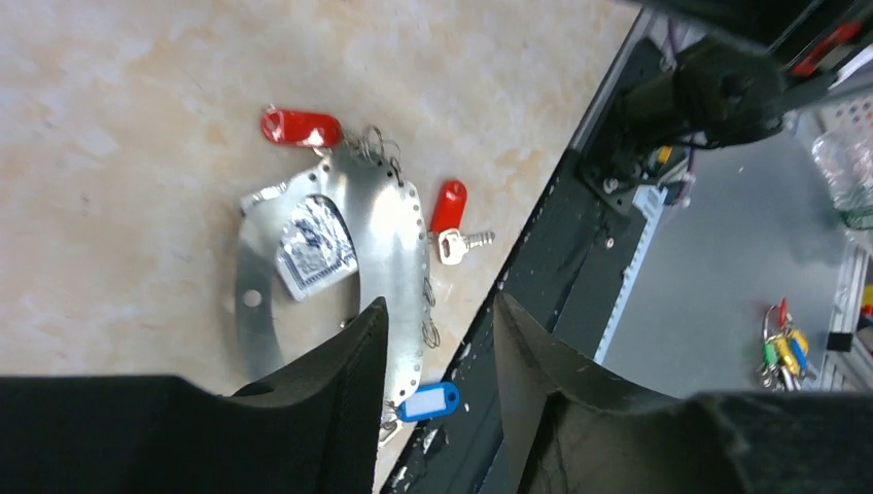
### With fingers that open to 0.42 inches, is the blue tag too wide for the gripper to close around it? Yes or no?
yes

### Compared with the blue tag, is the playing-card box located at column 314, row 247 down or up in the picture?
up

